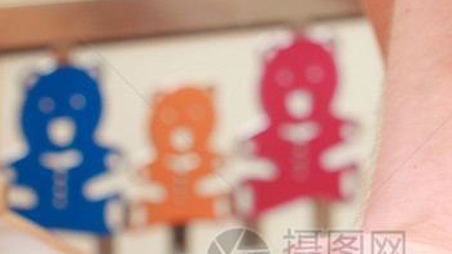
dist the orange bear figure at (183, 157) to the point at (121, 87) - 0.09 metres
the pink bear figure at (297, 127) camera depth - 1.62 metres
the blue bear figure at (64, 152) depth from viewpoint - 1.56 metres
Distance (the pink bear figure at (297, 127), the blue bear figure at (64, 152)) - 0.21 metres
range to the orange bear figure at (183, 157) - 1.58 metres
